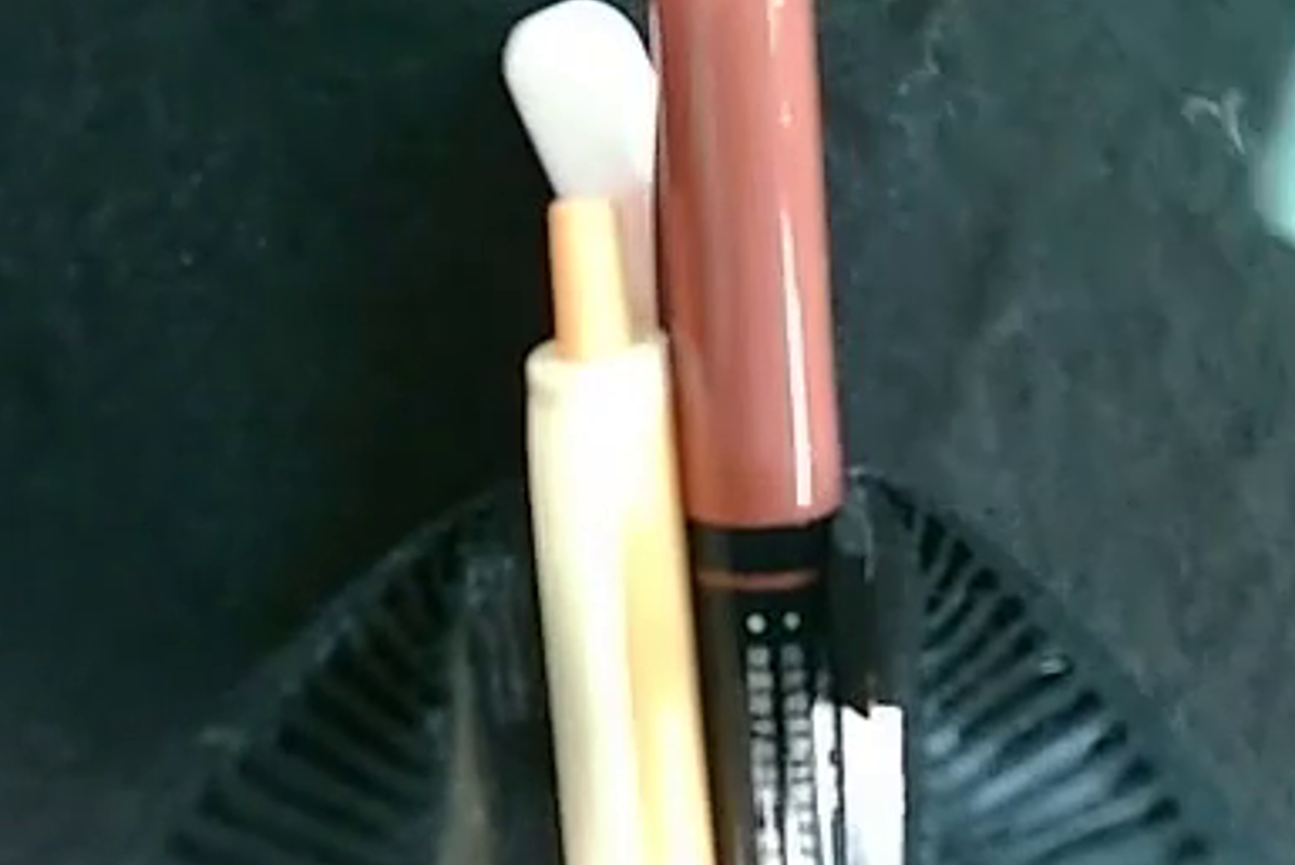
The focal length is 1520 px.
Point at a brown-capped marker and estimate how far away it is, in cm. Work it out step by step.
Pixel: (745, 257)
Endpoints: (686, 527), (827, 518)
Size in pixels = sqrt((827 - 686)**2 + (527 - 518)**2) = 141 px
True size ~ 1.0 cm
Depth = focal length * true size / size in pixels = 1520 * 1.0 / 141 = 10.8 cm
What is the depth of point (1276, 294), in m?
0.186
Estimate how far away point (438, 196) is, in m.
0.143
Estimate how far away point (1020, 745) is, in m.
0.096
